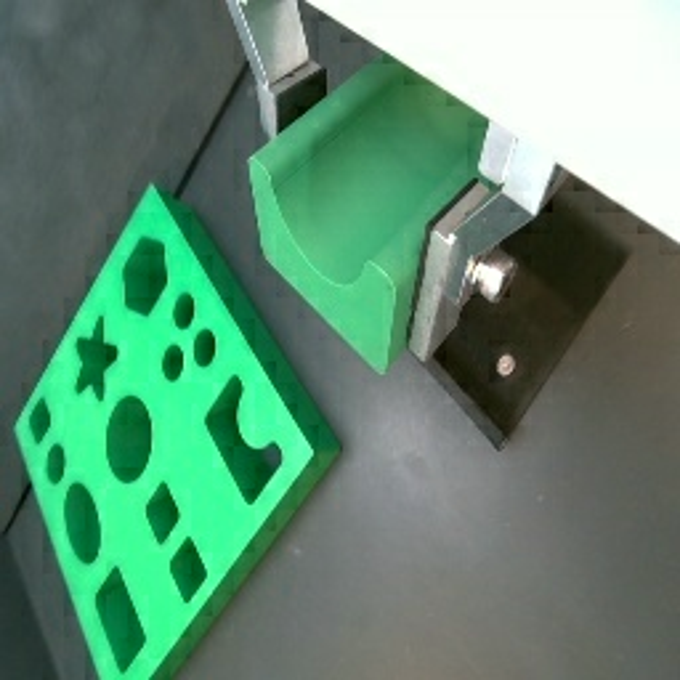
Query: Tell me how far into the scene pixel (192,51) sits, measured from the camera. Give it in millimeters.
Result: Roughly 367 mm from the viewpoint.
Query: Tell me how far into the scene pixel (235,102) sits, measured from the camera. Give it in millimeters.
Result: Roughly 390 mm from the viewpoint.
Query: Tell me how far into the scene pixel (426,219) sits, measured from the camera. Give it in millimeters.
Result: Roughly 126 mm from the viewpoint.
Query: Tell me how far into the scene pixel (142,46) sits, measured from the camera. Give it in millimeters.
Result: Roughly 356 mm from the viewpoint.
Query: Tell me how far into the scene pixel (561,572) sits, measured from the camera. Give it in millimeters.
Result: Roughly 251 mm from the viewpoint.
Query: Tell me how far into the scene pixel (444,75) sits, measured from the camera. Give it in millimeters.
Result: Roughly 80 mm from the viewpoint.
